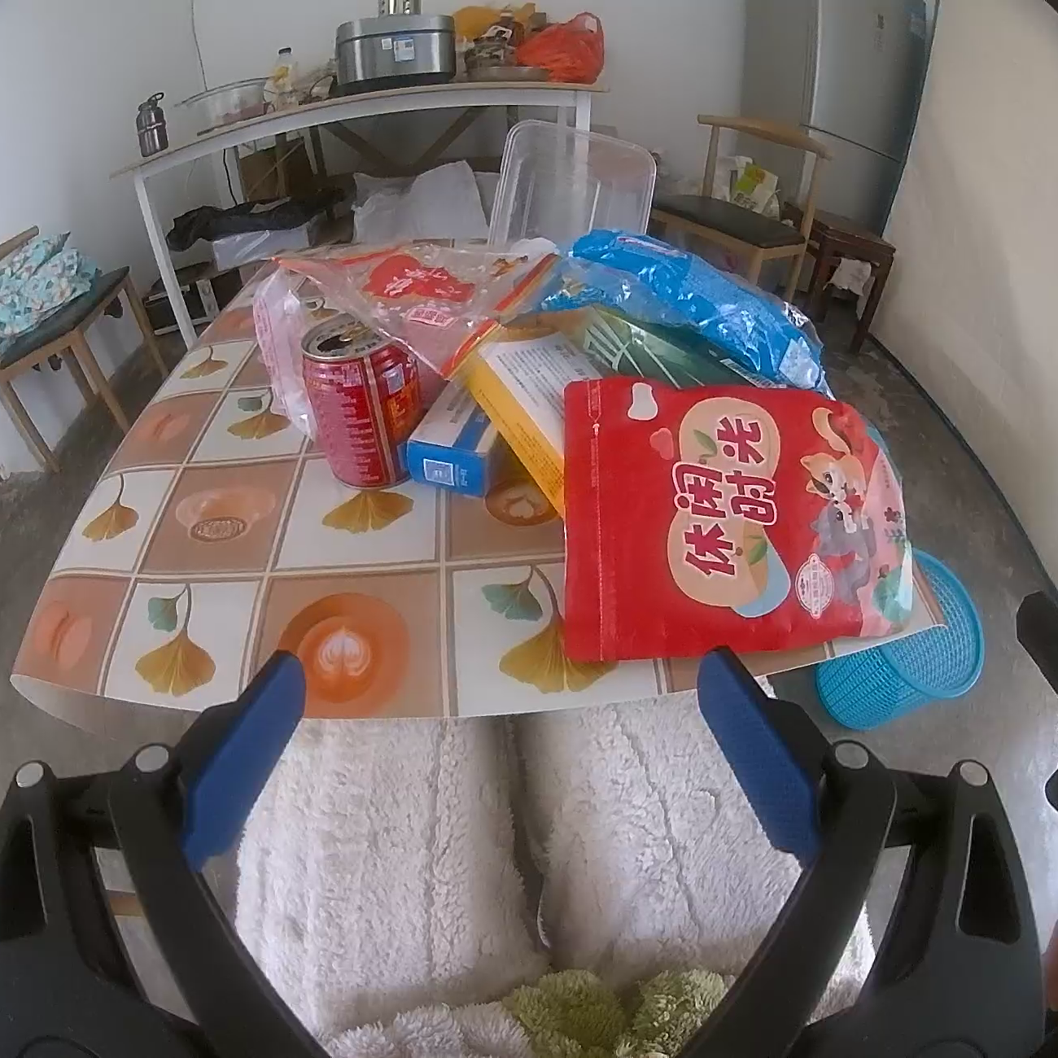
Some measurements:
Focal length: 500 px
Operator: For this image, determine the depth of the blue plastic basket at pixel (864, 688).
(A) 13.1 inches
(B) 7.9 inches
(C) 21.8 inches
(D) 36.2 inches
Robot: (C) 21.8 inches
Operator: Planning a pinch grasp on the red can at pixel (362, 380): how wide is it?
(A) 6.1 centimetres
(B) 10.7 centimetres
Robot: (A) 6.1 centimetres
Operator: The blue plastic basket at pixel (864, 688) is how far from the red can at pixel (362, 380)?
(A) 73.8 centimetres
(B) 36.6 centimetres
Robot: (A) 73.8 centimetres
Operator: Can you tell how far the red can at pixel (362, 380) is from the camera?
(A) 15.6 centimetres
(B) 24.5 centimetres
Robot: (B) 24.5 centimetres
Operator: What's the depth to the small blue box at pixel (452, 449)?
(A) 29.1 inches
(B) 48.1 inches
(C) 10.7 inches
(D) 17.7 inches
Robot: (C) 10.7 inches
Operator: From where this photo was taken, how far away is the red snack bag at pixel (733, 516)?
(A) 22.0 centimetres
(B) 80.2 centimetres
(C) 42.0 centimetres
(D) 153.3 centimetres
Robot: (A) 22.0 centimetres
